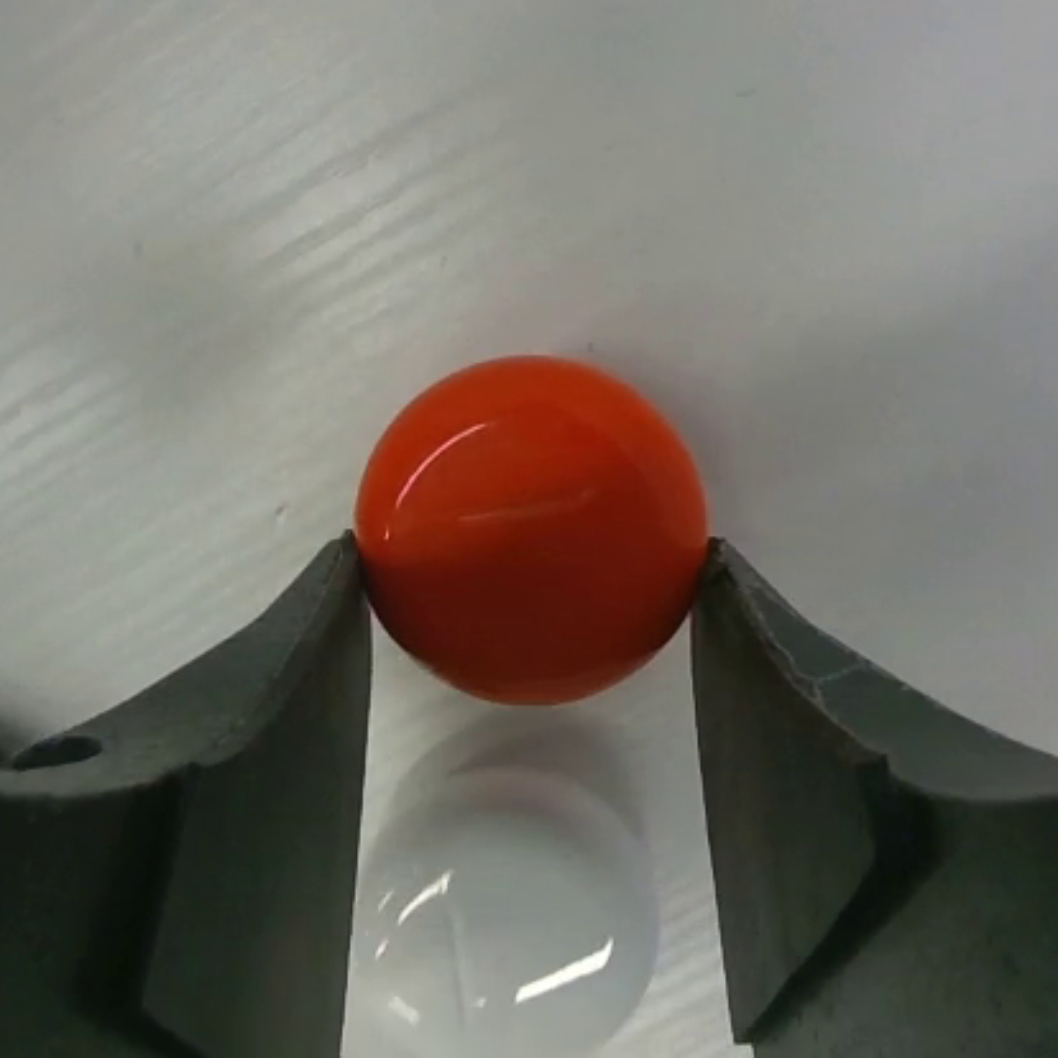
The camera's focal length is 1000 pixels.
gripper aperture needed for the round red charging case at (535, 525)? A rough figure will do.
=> 2 inches
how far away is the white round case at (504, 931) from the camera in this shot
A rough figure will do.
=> 6 inches
